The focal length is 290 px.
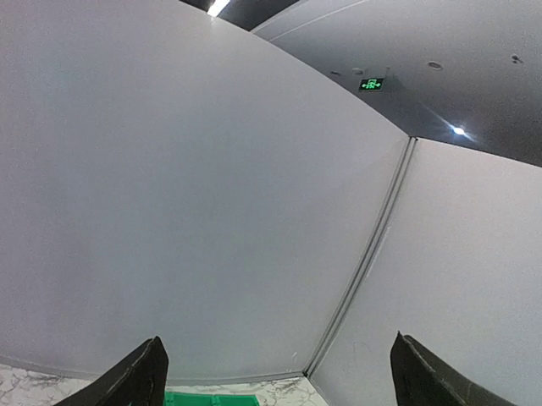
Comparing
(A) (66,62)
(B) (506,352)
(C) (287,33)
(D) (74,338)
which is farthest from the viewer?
(C) (287,33)

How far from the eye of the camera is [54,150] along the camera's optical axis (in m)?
0.438

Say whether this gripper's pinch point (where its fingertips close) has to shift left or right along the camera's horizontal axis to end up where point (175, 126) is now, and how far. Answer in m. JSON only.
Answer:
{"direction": "left", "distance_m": 0.206}

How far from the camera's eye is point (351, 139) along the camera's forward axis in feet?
2.502

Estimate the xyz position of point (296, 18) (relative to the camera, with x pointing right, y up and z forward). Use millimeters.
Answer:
(170, 1589, 2022)

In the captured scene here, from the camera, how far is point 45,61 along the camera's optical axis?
374 mm

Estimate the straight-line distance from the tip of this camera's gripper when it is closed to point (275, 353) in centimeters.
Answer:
89.9

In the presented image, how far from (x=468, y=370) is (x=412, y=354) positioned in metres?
0.745

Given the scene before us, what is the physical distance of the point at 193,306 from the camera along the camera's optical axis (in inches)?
26.90

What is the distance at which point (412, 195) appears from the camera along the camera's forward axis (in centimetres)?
84.0

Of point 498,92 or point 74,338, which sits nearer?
point 74,338

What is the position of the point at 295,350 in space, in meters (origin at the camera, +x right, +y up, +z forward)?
(0.069, -0.500, 0.922)

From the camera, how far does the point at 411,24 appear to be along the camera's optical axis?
154.4cm

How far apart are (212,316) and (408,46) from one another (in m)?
2.204

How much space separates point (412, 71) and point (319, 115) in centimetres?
196.1

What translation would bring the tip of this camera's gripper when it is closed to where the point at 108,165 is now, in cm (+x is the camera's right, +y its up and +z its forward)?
(-33.6, 14.0, 40.9)

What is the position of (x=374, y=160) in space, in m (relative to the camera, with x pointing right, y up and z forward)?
(0.299, 0.147, 0.828)

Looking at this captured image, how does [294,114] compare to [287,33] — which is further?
[287,33]

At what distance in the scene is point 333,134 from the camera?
0.731 metres

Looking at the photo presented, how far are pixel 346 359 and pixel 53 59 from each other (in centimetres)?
116.4

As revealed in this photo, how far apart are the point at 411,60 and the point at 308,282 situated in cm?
204.5

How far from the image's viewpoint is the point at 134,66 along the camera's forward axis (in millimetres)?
465

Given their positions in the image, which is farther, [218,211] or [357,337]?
[357,337]

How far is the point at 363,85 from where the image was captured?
2674 millimetres

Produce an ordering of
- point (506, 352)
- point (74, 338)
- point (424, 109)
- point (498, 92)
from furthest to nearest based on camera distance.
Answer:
point (424, 109), point (498, 92), point (74, 338), point (506, 352)

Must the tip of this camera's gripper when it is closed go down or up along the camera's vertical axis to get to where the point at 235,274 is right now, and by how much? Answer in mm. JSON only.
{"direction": "down", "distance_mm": 115}

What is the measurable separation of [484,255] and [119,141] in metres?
0.895
